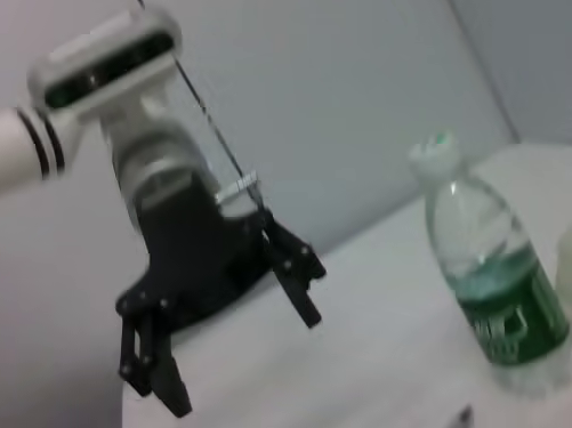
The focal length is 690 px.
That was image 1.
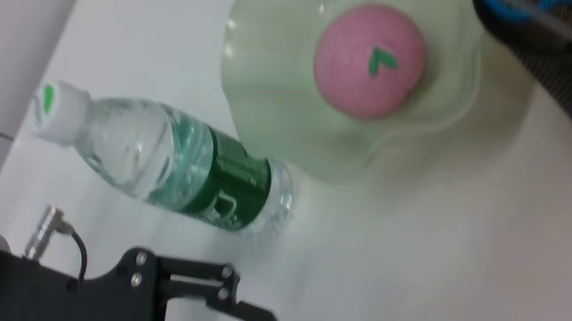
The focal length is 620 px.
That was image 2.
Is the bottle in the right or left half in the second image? left
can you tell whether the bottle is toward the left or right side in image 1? right
